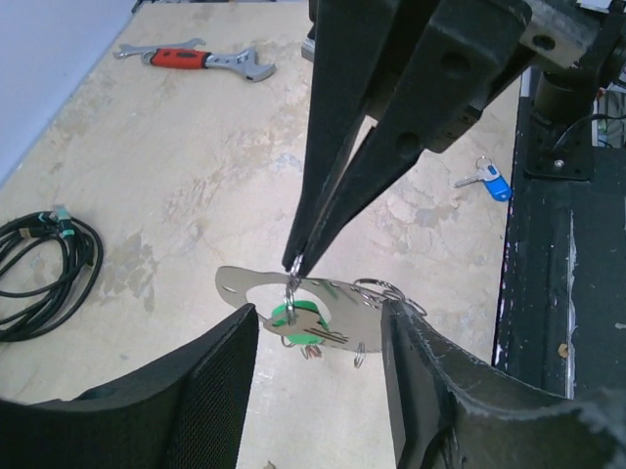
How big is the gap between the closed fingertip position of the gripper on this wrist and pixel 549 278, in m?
0.333

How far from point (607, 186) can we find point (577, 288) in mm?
129

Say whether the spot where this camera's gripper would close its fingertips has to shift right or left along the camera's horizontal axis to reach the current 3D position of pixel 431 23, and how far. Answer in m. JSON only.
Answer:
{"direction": "right", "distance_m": 0.024}

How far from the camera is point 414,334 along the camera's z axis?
0.109 m

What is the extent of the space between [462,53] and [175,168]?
0.542 m

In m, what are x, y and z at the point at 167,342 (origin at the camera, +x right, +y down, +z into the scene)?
(-0.154, 0.116, 0.461)

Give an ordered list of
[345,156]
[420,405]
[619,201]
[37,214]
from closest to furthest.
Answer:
[420,405] → [345,156] → [619,201] → [37,214]

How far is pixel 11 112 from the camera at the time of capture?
0.685 metres

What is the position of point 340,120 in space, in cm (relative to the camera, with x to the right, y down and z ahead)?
(0.9, -3.6, 13.4)

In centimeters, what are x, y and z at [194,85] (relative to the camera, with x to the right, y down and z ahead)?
(-18.6, -23.4, 67.8)

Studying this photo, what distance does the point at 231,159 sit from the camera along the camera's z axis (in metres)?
0.575

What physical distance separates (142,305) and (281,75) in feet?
1.258

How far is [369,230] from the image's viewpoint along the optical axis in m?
0.472

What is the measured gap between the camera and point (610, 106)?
456mm

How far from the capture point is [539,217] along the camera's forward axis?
0.426m

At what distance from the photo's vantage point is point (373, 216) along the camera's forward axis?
1.573 ft

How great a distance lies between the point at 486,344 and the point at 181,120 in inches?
20.42

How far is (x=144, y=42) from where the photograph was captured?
0.778 metres

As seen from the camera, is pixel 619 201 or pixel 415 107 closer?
pixel 415 107

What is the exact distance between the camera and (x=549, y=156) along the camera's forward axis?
452 millimetres

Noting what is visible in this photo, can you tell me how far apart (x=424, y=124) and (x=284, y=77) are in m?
0.561

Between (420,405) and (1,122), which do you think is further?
(1,122)

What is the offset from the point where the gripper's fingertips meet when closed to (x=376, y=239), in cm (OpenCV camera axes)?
(6.6, -2.0, 31.5)

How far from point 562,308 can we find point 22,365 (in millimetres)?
571

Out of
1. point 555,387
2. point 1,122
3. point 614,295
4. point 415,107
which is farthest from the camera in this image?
point 1,122

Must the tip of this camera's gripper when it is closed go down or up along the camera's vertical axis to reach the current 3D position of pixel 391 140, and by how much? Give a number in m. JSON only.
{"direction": "up", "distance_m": 0.055}

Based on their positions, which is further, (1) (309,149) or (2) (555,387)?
(2) (555,387)
